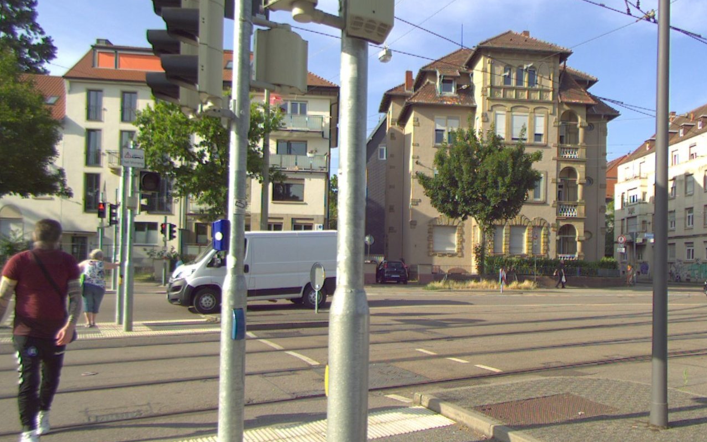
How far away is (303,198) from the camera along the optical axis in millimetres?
37070

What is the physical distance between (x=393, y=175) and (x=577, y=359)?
123 ft

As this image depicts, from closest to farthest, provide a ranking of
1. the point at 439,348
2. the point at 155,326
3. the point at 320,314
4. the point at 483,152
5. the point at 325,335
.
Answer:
the point at 439,348 < the point at 325,335 < the point at 155,326 < the point at 320,314 < the point at 483,152

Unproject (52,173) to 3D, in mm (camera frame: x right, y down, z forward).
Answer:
(-16381, -2426, 31353)

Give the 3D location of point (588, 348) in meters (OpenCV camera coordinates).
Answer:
(3.85, 1.99, 8.56)

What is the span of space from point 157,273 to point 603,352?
28673 millimetres

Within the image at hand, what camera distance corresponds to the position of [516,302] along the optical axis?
1705cm

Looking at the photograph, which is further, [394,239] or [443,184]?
[394,239]

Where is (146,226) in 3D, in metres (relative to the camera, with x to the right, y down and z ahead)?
(-14.11, 0.43, 38.72)

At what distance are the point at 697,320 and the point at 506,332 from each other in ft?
19.5

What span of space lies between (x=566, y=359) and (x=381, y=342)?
9.74 feet

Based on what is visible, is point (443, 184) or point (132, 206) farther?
point (443, 184)

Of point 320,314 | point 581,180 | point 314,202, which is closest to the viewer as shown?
point 320,314

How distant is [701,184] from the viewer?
5125 centimetres

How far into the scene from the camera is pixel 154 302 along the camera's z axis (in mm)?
16052

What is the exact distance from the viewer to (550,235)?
37772 mm

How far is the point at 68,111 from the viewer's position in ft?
127

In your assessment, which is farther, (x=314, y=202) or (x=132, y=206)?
(x=314, y=202)

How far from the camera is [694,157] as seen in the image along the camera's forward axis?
52.5m

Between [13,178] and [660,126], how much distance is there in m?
31.0

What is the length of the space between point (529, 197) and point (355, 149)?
3771cm

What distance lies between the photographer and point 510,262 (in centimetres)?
3407

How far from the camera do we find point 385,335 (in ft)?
32.2
